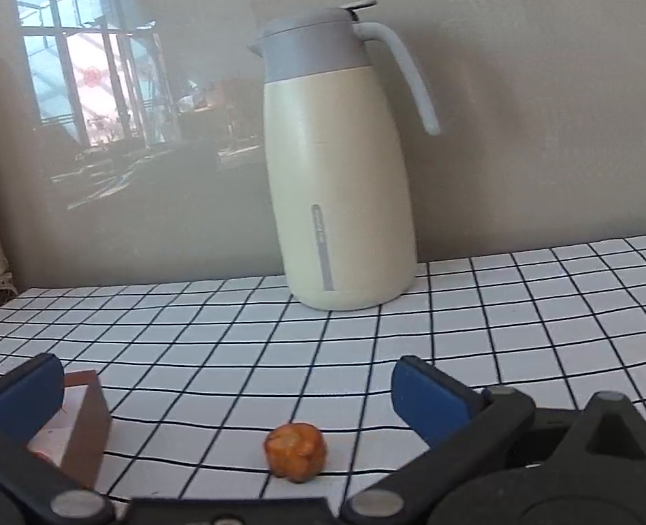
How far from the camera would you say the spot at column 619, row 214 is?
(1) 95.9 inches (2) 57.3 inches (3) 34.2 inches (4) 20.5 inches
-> 4
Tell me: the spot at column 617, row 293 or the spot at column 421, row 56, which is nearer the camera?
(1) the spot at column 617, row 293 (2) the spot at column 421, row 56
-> 1
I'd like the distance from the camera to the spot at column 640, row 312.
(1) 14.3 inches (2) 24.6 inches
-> 1
